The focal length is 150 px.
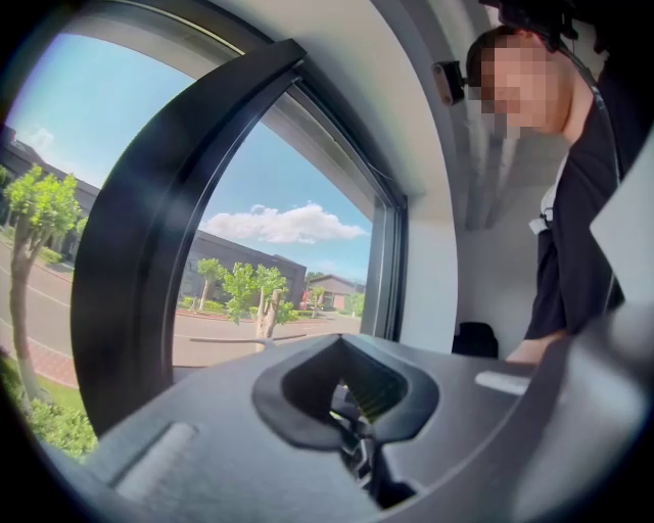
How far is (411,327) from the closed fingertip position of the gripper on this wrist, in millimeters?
695

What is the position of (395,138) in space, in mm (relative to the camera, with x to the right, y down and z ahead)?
(259, -485, 501)

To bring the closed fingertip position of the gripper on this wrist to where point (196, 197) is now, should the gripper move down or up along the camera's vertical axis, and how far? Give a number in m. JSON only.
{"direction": "up", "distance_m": 0.141}

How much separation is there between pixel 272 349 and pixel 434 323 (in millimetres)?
742

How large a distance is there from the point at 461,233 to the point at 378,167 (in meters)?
1.454

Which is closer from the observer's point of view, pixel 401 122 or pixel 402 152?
pixel 401 122

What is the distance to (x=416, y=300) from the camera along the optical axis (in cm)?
66.2

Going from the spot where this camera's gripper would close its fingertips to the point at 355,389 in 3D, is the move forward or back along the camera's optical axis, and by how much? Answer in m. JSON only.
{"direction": "back", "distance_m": 0.022}

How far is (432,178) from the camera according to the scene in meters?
0.646

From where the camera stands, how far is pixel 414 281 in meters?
0.694

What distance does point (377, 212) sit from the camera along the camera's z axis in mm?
848

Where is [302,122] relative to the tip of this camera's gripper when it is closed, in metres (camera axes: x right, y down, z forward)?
(-0.105, -0.526, 0.314)

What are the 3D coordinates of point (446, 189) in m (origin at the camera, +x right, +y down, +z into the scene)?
(0.622, -0.380, 0.686)

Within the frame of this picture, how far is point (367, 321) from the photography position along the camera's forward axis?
717mm

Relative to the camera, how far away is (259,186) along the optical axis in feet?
1.233

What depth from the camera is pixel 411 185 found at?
73.8 centimetres

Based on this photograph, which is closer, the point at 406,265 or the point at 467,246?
the point at 406,265

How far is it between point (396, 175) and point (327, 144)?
1.285 feet

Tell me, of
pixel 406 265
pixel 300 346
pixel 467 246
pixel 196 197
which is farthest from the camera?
pixel 467 246

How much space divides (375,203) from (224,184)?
2.477 ft

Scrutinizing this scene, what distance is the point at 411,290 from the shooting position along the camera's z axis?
0.691m

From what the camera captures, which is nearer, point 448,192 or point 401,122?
point 401,122

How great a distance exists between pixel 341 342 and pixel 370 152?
2.103 ft

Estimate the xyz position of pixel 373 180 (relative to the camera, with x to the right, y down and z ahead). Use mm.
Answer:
(180, -338, 609)

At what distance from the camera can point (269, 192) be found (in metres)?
0.402

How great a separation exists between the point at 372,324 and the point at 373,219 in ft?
1.852

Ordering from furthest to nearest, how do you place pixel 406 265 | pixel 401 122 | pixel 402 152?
1. pixel 406 265
2. pixel 402 152
3. pixel 401 122
